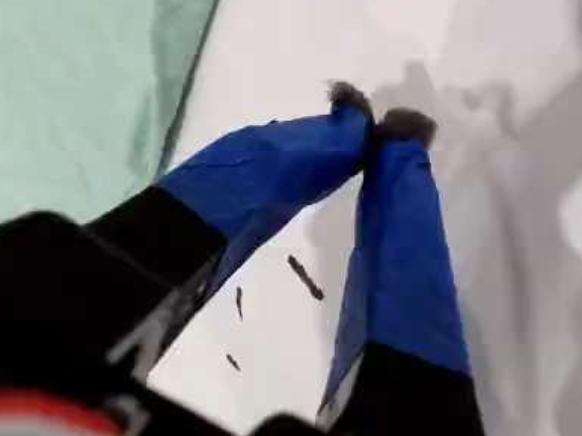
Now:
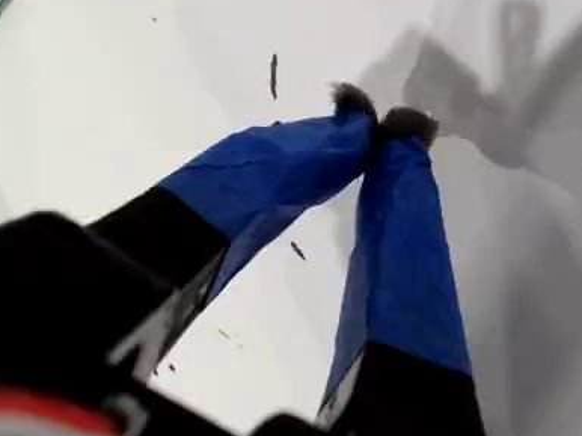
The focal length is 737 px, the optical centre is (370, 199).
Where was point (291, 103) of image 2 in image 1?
hidden
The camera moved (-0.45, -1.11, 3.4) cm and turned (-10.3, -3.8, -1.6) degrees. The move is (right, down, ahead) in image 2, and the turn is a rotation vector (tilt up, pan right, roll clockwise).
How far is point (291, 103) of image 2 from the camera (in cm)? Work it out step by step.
Same point in image 1: hidden, so can't triangulate
Estimated depth: about 20.0 cm
